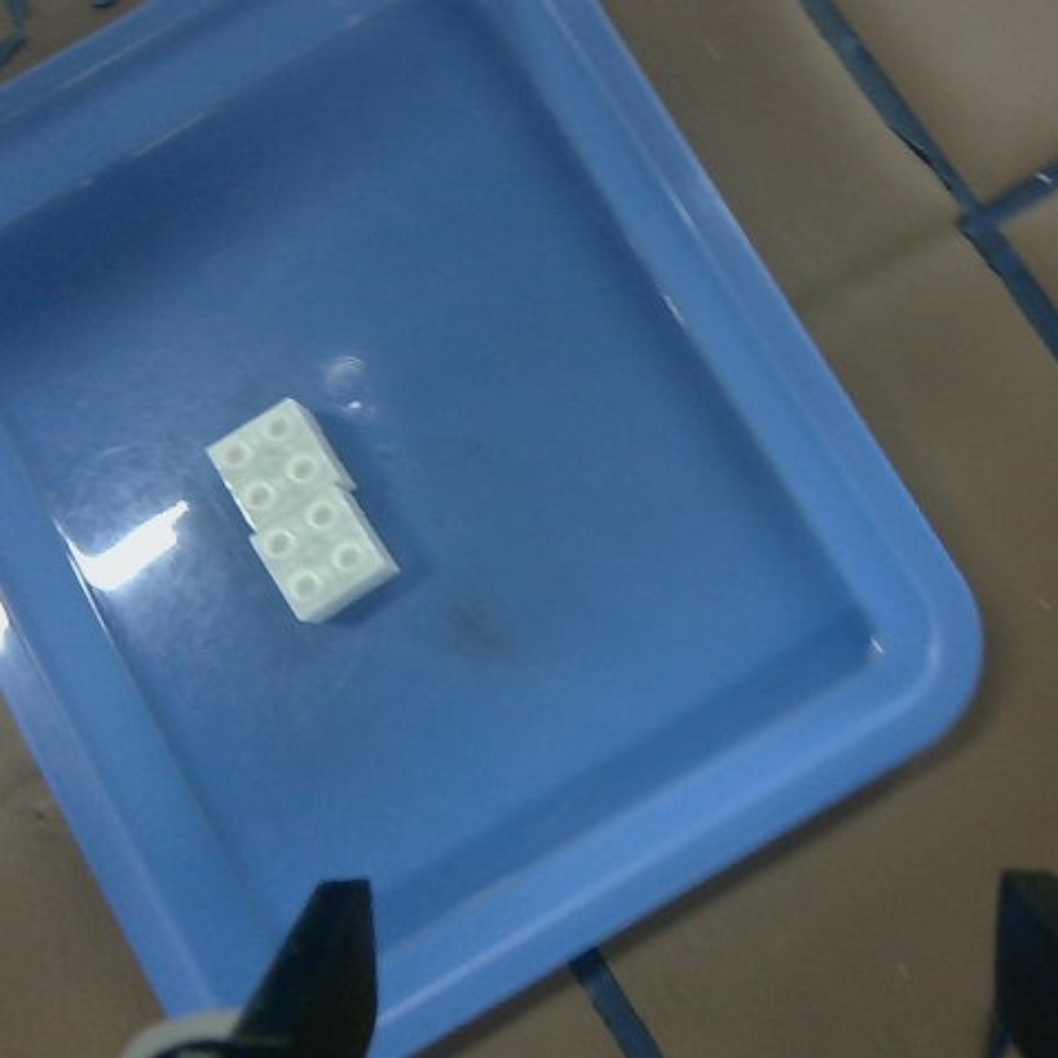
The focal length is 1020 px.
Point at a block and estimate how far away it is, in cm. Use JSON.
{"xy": [322, 552], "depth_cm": 31.0}
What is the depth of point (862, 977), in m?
0.305
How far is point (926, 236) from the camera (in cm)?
33.6
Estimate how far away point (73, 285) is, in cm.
34.9
